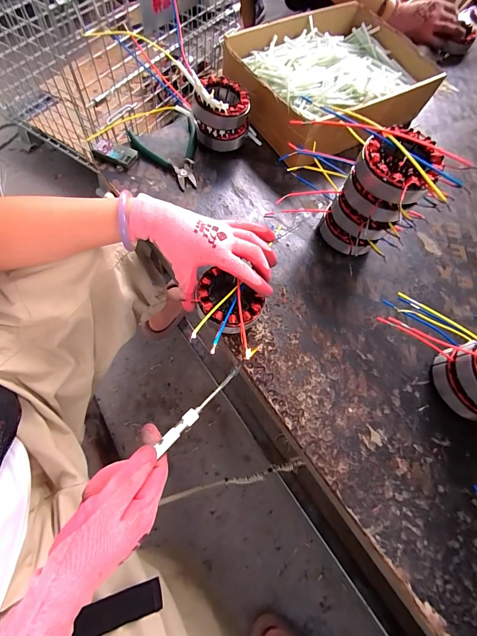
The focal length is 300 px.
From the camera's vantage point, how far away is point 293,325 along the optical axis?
16.10 inches

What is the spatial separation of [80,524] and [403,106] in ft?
2.308

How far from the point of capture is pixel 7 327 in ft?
1.146

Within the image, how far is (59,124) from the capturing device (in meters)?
0.959

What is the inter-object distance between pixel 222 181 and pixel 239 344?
0.893 ft

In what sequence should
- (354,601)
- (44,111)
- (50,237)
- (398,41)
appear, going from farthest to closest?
(44,111)
(354,601)
(398,41)
(50,237)

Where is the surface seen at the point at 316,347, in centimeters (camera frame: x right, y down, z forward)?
(9.8, 3.6, 40.2)

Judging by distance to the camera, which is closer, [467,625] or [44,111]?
[467,625]

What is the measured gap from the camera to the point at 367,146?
0.329 metres

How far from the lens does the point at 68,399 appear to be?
0.432 m

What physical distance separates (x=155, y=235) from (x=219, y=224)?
0.079 meters

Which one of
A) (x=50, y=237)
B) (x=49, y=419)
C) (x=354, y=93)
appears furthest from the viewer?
(x=354, y=93)

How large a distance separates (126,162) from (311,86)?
0.320m

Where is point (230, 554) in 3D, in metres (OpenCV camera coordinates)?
(-0.024, 0.560, 0.772)

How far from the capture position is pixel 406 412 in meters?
0.388

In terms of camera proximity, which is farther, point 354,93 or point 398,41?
point 398,41

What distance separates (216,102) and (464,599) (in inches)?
25.12

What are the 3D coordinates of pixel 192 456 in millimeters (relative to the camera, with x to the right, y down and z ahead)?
(-128, 366, 839)

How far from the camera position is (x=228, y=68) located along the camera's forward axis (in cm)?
48.1

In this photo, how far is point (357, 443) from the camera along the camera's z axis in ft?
1.205

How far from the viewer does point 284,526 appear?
80.5 cm

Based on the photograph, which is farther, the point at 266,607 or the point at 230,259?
the point at 266,607

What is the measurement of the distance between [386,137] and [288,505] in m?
0.833
